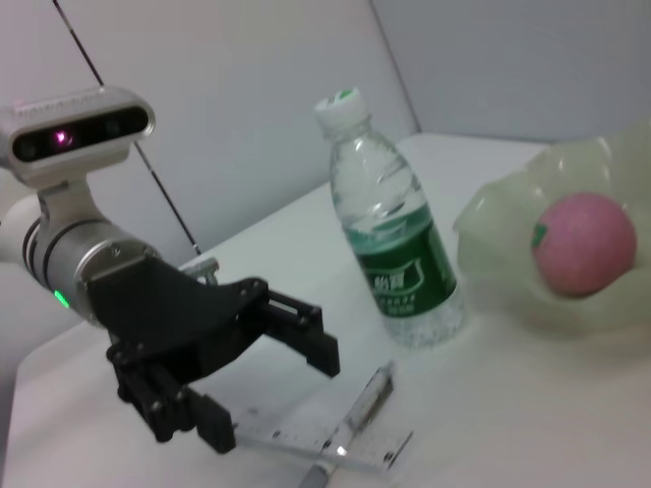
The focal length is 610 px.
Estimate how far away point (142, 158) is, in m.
0.794
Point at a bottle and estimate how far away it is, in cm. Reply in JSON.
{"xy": [378, 197], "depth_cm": 38.8}
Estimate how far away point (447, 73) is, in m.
0.748
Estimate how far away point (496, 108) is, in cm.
69.9
